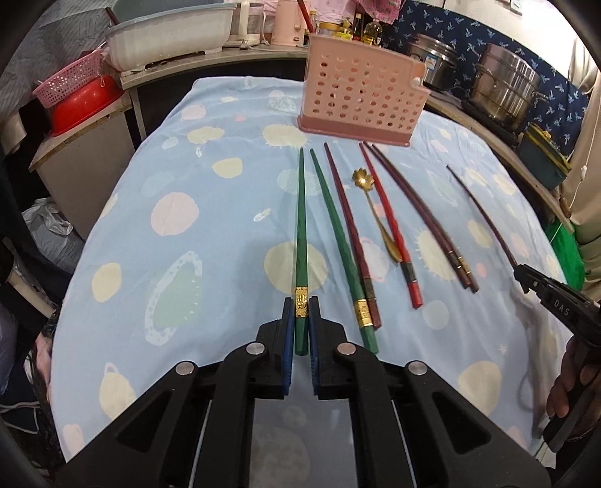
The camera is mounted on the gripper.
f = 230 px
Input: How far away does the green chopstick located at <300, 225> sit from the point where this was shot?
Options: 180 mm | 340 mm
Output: 180 mm
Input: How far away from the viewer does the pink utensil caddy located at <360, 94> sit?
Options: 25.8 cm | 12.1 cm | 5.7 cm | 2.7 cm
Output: 25.8 cm
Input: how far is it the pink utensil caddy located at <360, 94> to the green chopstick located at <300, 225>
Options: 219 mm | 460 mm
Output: 219 mm
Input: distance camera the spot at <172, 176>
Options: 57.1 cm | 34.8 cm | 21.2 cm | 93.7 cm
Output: 21.2 cm
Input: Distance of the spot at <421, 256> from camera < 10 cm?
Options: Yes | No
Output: No
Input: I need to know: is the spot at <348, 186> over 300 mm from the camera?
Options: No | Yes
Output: No
